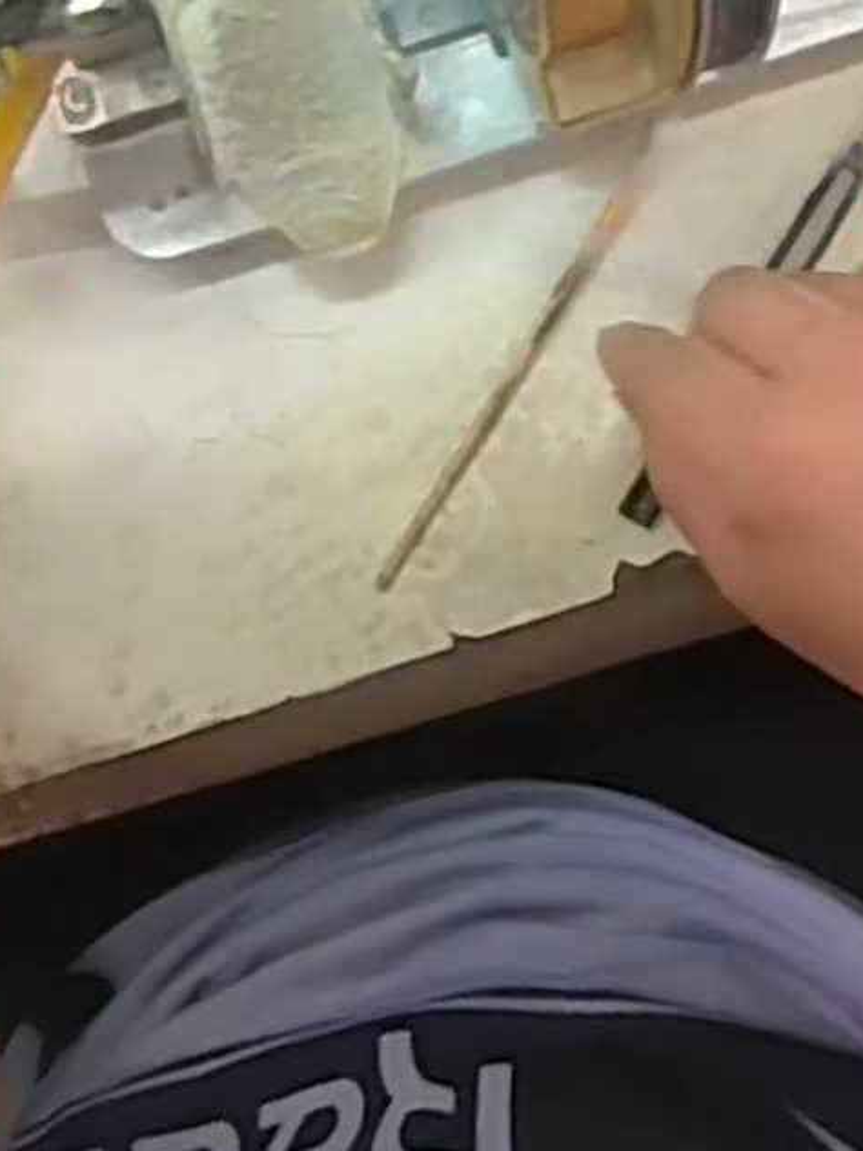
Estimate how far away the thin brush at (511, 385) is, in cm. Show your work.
Edges: (651, 149), (383, 592)
Real size across the line of sight ≈ 14.9 cm
Size in the image = √((651 - 383)² + (592 - 149)²) = 518 px
Focal length ≈ 1460 px
Distance from the camera = focal length × real size / size in the image = 1460 × 14.9 / 518 = 42.0 cm
